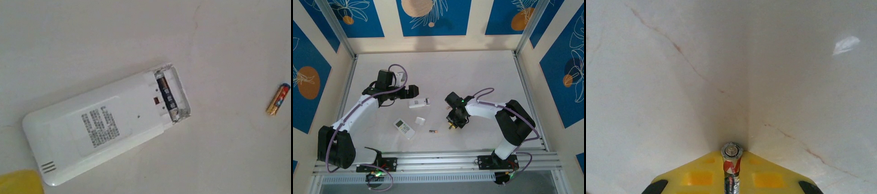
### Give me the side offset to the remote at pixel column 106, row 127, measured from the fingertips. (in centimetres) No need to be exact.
left by 6

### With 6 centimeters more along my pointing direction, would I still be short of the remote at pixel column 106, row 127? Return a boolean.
True

